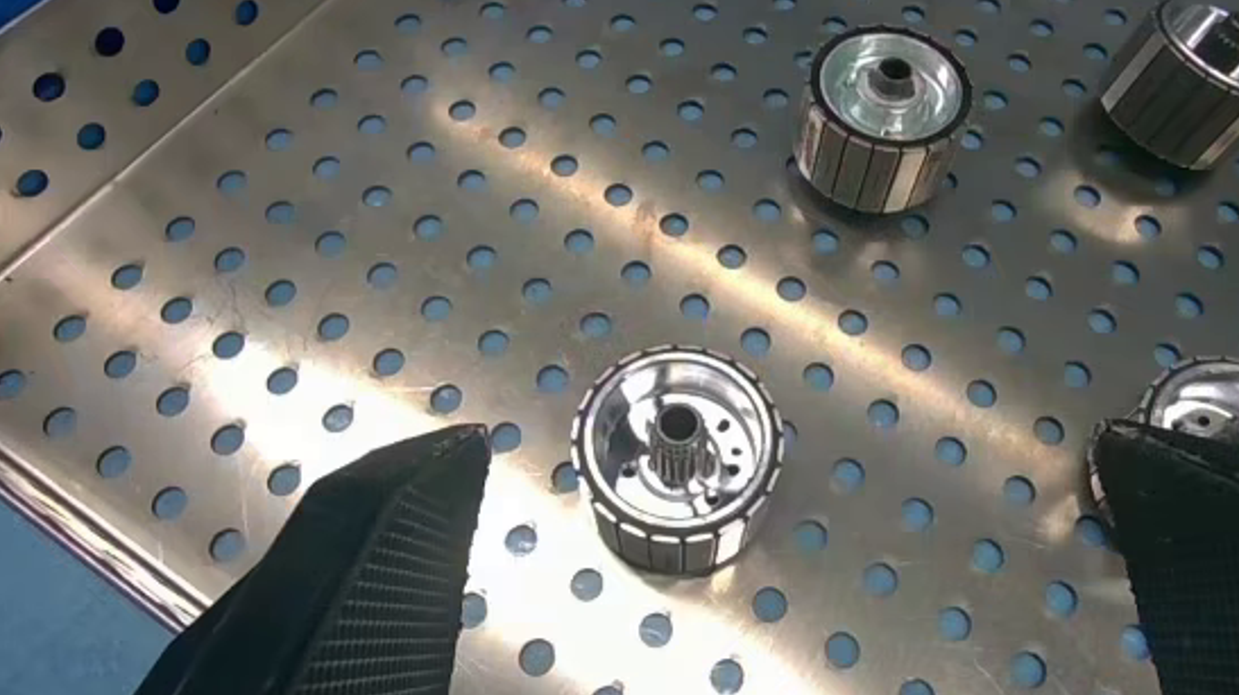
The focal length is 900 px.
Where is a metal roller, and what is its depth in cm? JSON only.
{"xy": [886, 103], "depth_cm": 20.1}
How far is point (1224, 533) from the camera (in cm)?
7.9
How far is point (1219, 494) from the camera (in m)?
0.08
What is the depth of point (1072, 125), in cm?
23.6
